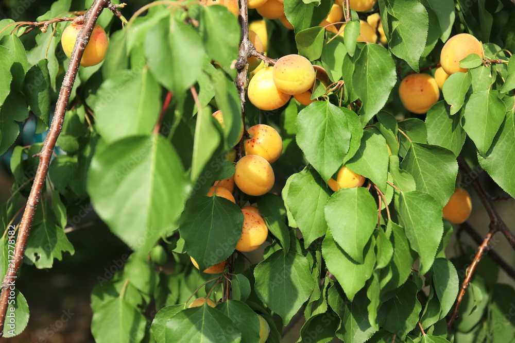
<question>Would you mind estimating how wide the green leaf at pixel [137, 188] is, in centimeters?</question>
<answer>I'd estimate 7.0 cm.</answer>
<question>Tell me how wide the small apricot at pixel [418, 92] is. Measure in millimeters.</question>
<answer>I'd estimate 42 mm.</answer>
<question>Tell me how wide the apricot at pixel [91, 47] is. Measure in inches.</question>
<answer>Looks like 1.6 in.</answer>
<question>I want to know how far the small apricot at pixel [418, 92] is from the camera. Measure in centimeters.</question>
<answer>Around 62.3 cm.</answer>
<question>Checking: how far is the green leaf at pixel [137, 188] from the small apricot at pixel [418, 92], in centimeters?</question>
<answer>37.7 cm</answer>
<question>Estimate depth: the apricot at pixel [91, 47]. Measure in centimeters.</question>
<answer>I'd say 53.8 cm.</answer>
